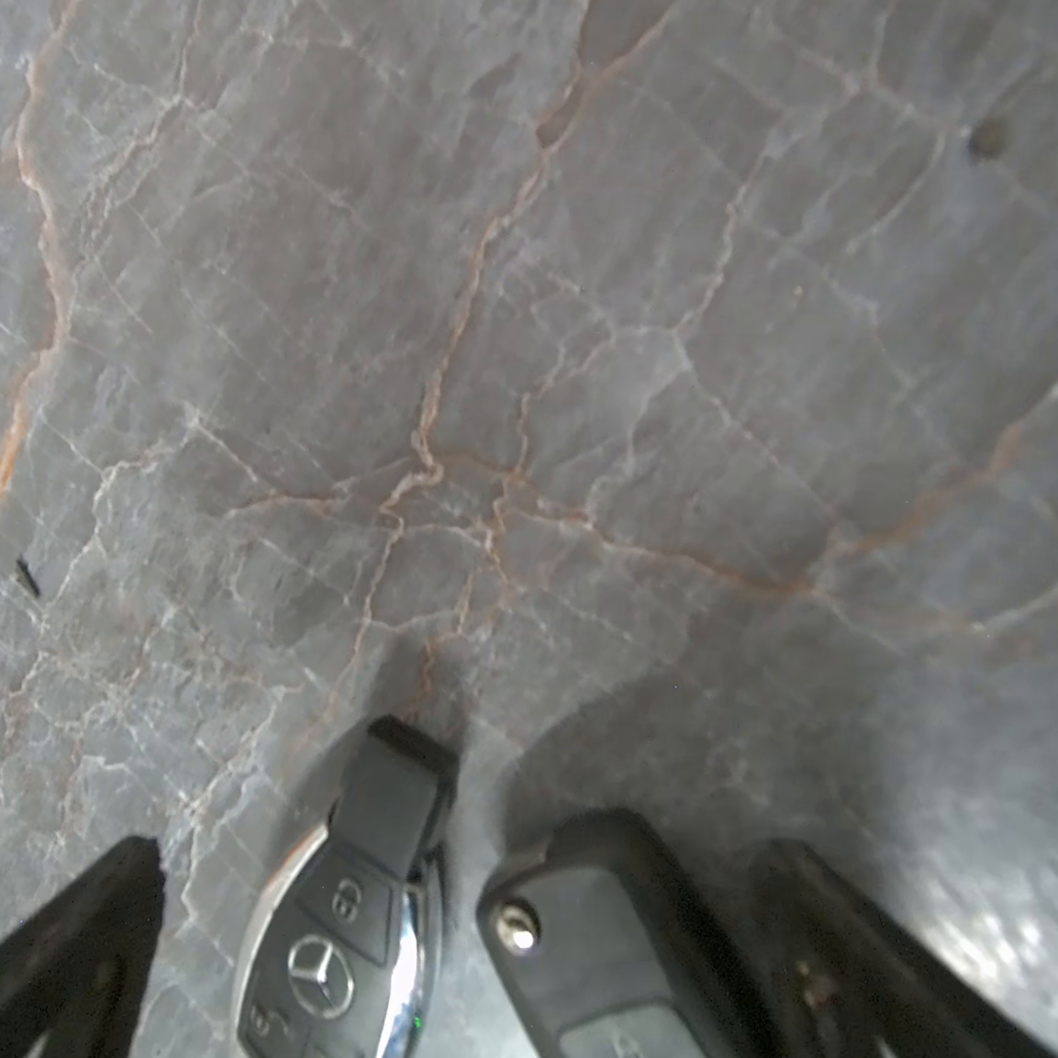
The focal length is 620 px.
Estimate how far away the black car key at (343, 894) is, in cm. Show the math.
Physical size ≈ 3.1 cm
Edges: (270, 879), (440, 915)
Apparent size = √((440 - 270)² + (915 - 879)²) = 174 px
Distance = focal length × physical size / apparent size = 620 × 3.1 / 174 = 11.0 cm
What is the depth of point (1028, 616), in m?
0.084
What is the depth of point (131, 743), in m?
0.135
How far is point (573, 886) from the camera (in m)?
0.091
